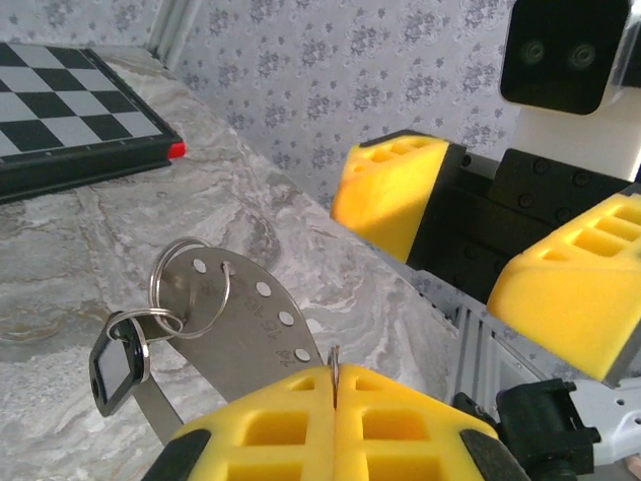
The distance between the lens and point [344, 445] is 2.3 in.
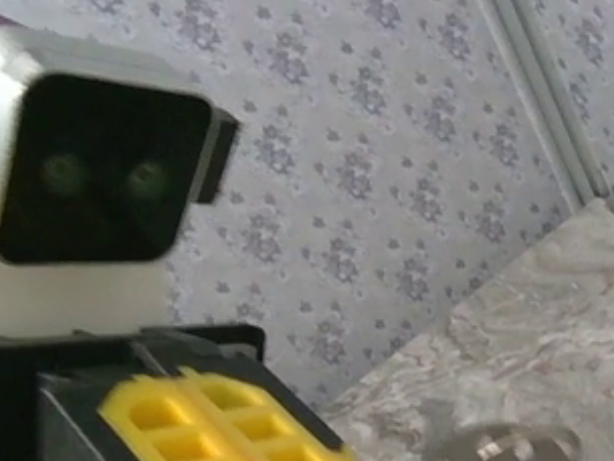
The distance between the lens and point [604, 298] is 26.2 in.
